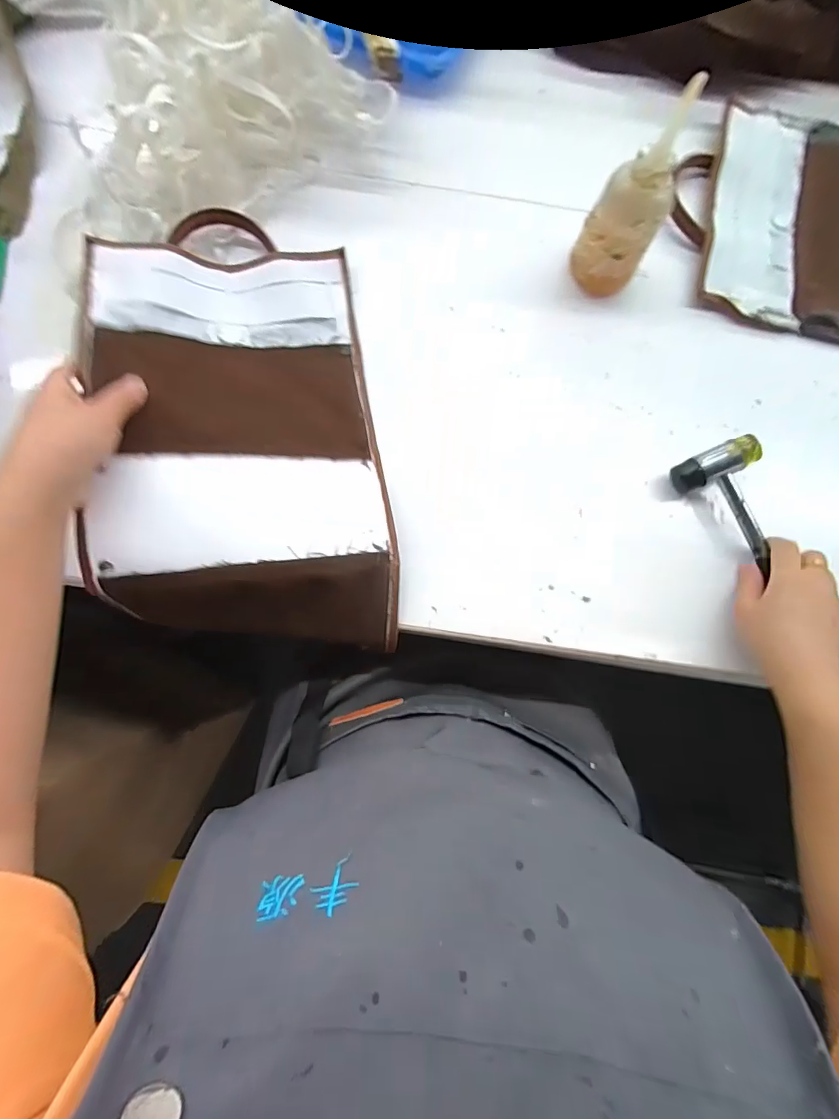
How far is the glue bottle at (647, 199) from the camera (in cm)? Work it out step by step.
Edge pixels: (708, 76), (583, 293)
Real size ≈ 21.2 cm
Size in pixels = √((708 − 583)² + (293 − 76)²) = 250 px
Focal length ≈ 470 px
Distance from the camera = focal length × real size ÷ size in pixels = 470 × 21.2 ÷ 250 = 39.9 cm
